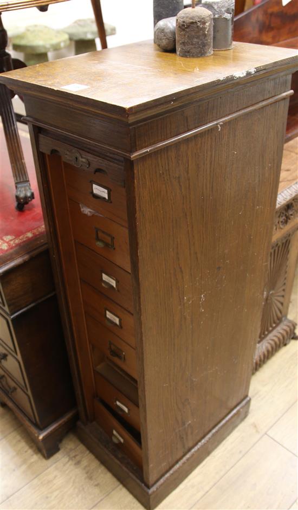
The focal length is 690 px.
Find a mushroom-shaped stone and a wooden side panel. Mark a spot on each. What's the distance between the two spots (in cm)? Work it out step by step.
Mushroom-shaped stone: pixel (39, 43), depth ≈ 418.0 cm
Wooden side panel: pixel (203, 276), depth ≈ 176.2 cm
Offset in the image plane ≈ 157.1 cm
Depth offset = 418.0 - 176.2 = 241.8 cm
Straight-line distance = sqrt(offset in the image plane^2 + depth offset^2) = sqrt(157.1^2 + 241.8^2) = 288.4 cm
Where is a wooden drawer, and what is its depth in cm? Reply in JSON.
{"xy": [101, 235], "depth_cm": 171.0}
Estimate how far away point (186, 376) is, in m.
1.89
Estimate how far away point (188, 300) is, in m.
1.76
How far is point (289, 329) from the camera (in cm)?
247.8
